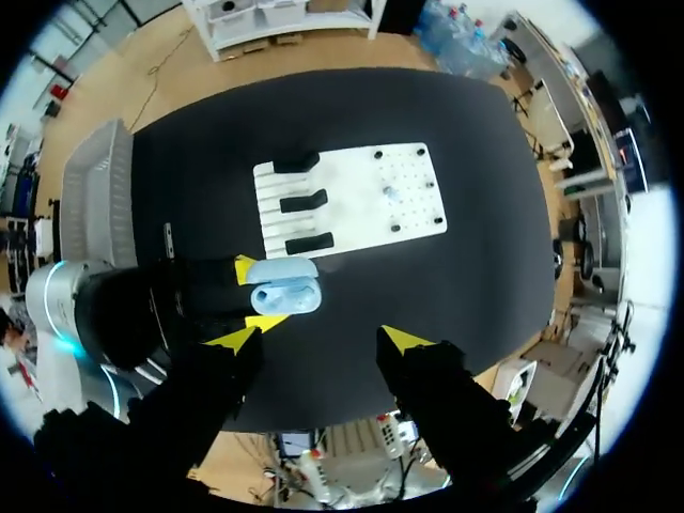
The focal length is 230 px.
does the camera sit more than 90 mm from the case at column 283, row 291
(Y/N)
Y
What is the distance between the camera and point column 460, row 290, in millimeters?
It's about 354 mm away.
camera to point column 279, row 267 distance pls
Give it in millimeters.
The depth is 140 mm.
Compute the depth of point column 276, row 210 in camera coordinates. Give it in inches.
About 12.8 in.
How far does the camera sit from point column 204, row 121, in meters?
It's 0.319 m away.
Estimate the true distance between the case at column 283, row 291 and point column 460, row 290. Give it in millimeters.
Approximately 339 mm.
